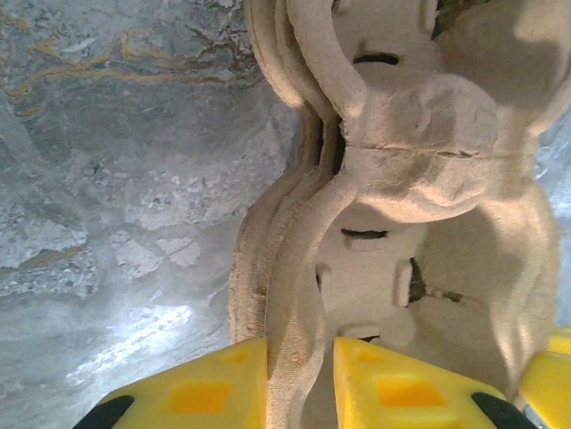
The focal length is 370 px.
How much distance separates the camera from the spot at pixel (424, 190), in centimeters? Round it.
Depth: 9 cm.
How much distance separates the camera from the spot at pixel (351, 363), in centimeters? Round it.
Depth: 7 cm.
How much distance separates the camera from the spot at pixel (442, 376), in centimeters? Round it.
Depth: 7 cm.
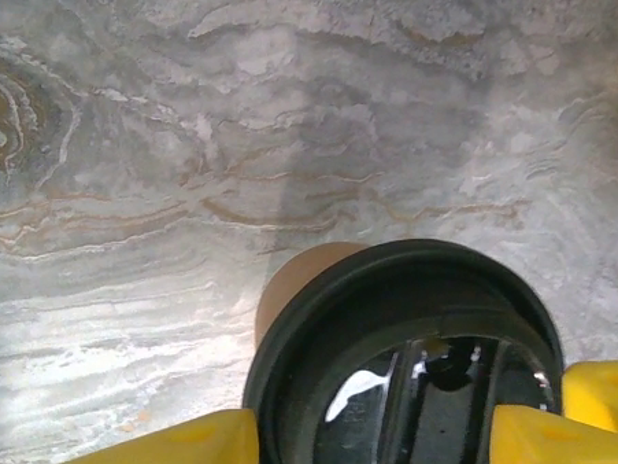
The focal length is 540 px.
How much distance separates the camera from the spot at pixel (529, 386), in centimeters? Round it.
Depth: 13 cm.
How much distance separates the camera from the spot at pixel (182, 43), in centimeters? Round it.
Depth: 20 cm.
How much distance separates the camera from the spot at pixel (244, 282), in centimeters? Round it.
Depth: 22 cm.
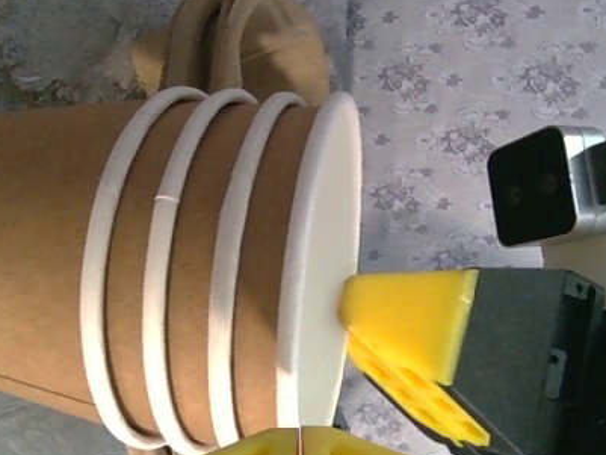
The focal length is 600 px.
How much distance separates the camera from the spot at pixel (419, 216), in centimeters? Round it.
Depth: 59 cm.
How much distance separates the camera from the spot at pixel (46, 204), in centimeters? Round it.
Depth: 11 cm.
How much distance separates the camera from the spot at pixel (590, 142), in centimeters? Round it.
Depth: 22 cm.
